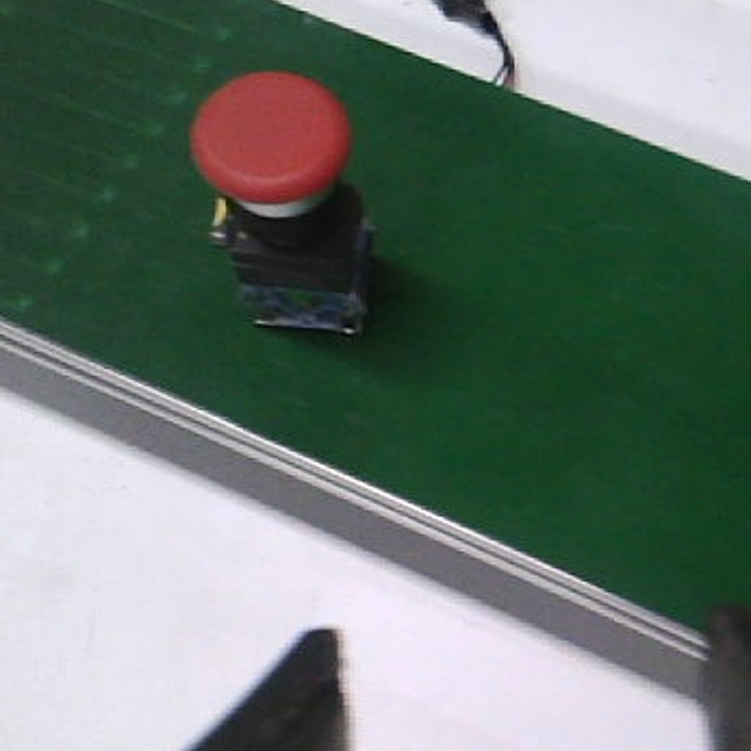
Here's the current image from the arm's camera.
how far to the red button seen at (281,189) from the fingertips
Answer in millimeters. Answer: About 161 mm.
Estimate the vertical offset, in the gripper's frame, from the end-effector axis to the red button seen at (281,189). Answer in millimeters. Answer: Up: 32 mm.
